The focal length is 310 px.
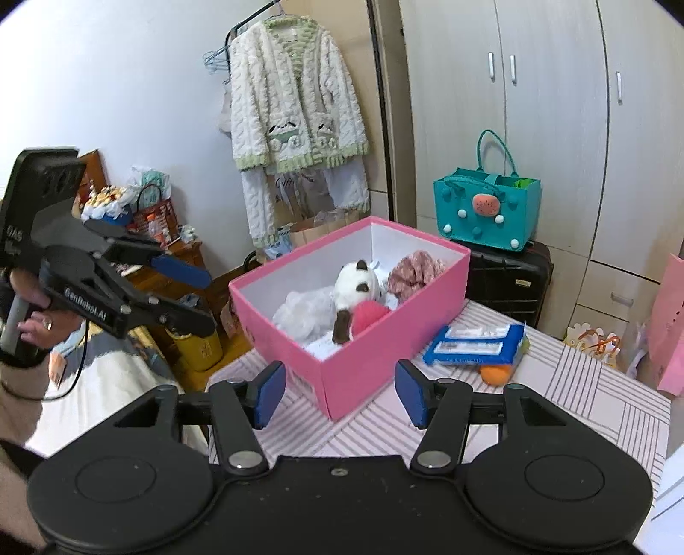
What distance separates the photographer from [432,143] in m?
1.033

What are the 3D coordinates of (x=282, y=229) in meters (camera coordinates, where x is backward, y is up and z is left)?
(-1.572, 0.343, 0.283)

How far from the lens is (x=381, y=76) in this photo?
79.5cm

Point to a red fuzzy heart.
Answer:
[370, 314]

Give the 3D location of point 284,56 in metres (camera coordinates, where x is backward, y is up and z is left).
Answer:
(-0.931, 0.908, 0.205)

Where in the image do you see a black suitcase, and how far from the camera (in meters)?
[509,284], 0.888 meters

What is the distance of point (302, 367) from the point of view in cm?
33.0

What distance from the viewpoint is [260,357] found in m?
0.461

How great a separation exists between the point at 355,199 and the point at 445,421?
1466mm

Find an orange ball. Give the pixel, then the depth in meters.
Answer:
(496, 374), 0.351 meters

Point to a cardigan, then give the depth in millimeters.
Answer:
[295, 111], 1047 millimeters

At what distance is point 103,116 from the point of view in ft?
3.334

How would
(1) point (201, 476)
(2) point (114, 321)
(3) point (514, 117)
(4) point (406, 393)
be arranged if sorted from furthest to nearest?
(3) point (514, 117), (2) point (114, 321), (4) point (406, 393), (1) point (201, 476)

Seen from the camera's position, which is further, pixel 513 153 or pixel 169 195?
pixel 169 195

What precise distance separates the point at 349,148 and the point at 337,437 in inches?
46.27

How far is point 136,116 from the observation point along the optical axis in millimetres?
1126

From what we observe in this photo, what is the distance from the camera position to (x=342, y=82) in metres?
1.080

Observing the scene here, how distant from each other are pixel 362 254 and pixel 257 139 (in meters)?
0.728

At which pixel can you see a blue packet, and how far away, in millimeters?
(477, 344), 379 millimeters

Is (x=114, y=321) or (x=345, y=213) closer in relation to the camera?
(x=114, y=321)

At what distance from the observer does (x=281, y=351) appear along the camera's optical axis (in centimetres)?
35.6

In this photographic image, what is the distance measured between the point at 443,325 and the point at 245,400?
411 mm

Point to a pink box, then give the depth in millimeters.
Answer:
(364, 376), 355 millimeters
